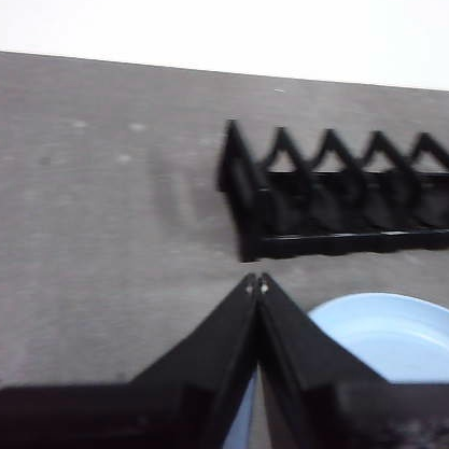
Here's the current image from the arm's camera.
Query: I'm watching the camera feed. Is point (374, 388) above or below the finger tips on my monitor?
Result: Below
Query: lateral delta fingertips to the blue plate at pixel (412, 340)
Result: Right 0.121 m
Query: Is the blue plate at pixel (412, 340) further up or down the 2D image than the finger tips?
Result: Down
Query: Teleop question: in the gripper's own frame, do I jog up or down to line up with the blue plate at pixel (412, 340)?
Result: Down
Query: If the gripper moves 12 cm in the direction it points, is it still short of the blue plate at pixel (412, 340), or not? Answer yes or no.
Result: Yes
